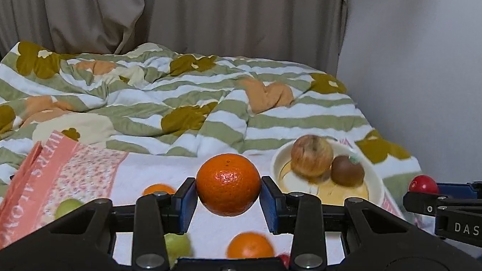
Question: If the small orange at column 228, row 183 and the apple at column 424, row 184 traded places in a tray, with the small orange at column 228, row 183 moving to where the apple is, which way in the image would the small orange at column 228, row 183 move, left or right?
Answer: Right.

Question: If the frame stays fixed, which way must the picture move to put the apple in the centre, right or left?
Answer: Left.

